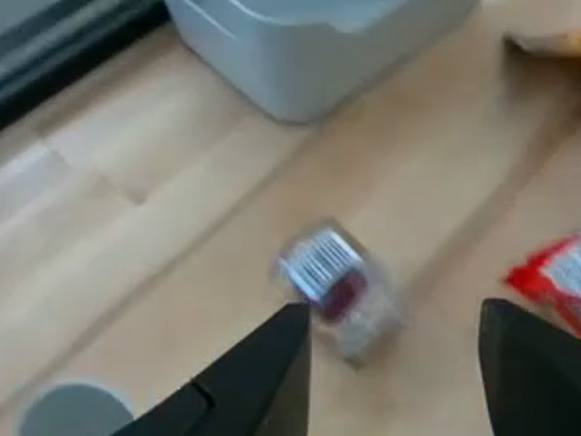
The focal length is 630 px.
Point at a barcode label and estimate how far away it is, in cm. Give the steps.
Position in the image: (339, 274)
Edge pixels: (293, 286), (344, 241)
Apparent span = sqrt((344 - 293)^2 + (286 - 241)^2) = 68 px
True span: about 2.9 cm
Distance from the camera = focal length * true span / apparent span = 630 * 2.9 / 68 = 26.9 cm
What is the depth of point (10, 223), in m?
0.325
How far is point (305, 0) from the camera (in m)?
0.407
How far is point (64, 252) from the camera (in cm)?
31.6
